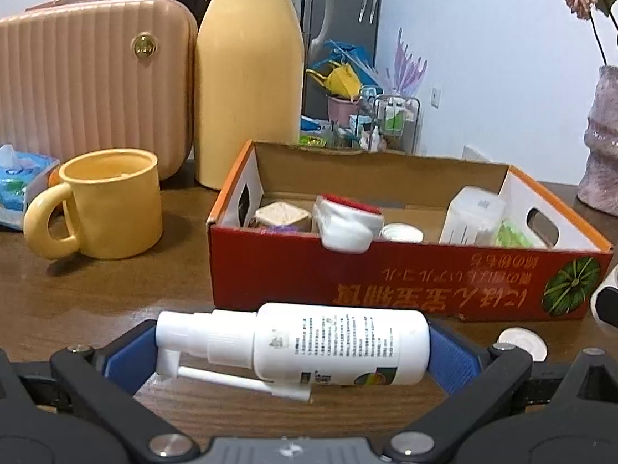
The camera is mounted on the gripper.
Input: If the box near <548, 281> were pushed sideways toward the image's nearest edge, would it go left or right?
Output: right
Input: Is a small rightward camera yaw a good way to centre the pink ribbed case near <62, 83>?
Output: no
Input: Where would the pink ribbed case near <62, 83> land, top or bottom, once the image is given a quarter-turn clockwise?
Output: top
